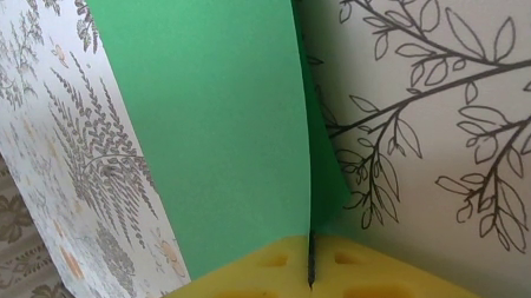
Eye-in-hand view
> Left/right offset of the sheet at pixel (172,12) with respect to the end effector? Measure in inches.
1.2 to the left
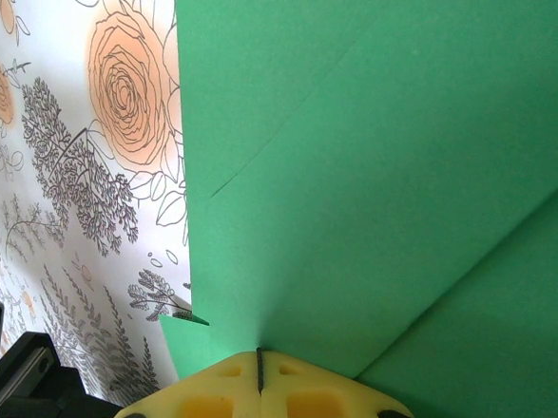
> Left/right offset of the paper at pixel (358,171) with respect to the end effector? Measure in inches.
0.6 to the right
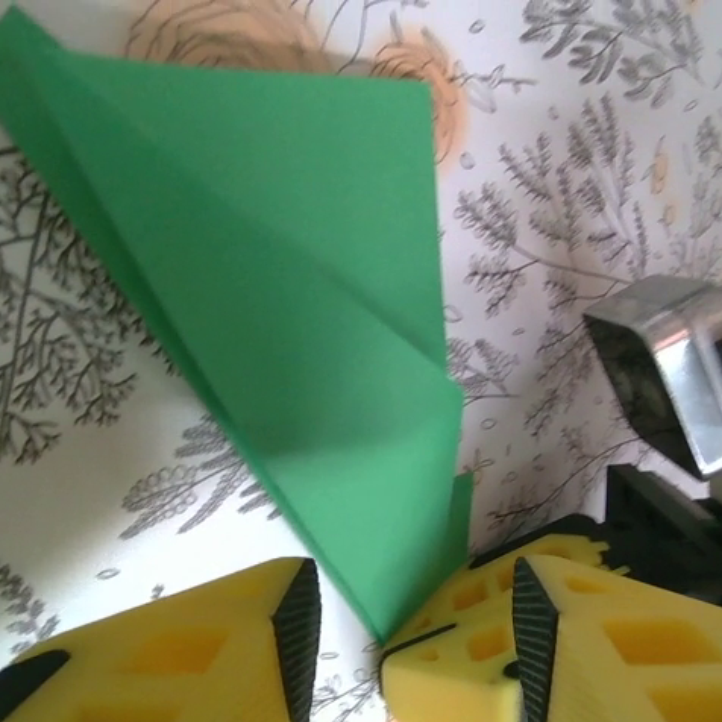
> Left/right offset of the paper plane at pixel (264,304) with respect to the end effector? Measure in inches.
1.1 to the left
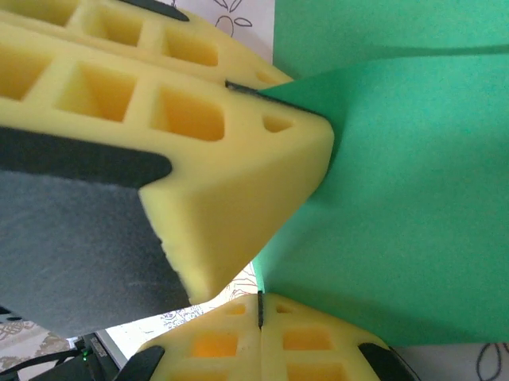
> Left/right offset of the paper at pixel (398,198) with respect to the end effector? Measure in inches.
0.9 to the right
